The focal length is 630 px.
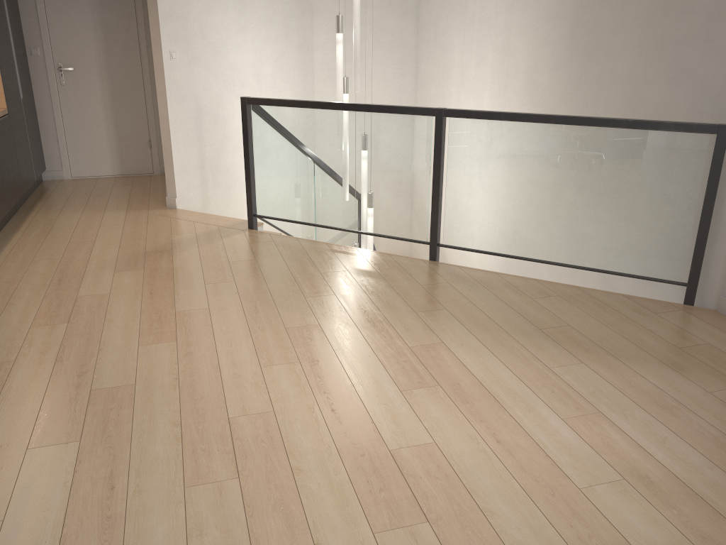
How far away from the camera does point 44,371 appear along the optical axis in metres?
2.81

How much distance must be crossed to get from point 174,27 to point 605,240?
148 inches

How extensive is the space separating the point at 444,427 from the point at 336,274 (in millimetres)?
1736

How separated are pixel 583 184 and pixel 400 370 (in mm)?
1676

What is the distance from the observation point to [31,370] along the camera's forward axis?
111 inches

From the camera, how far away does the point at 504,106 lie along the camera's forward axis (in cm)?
550

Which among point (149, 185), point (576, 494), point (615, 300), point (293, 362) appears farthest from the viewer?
point (149, 185)

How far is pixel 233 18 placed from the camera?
5726 mm

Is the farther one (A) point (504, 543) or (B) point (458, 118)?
(B) point (458, 118)

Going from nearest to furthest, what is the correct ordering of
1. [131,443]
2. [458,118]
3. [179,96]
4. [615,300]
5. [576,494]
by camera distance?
[576,494] → [131,443] → [615,300] → [458,118] → [179,96]

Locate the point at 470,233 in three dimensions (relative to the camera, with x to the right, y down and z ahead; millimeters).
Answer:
(698, -256, 4085)

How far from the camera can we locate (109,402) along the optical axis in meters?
2.57

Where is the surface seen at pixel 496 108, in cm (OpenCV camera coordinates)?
(120, -147, 563)

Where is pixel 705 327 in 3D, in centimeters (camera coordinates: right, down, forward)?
(179, 29, 329)

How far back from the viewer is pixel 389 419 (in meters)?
2.47

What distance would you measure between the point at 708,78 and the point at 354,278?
227 centimetres

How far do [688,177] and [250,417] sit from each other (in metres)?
2.61

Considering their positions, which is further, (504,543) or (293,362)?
(293,362)

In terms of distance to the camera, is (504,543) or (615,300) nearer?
(504,543)

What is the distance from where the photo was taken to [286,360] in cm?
293

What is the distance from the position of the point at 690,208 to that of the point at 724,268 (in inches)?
14.7

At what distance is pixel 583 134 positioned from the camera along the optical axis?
3.57 meters

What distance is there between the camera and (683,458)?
7.38 ft
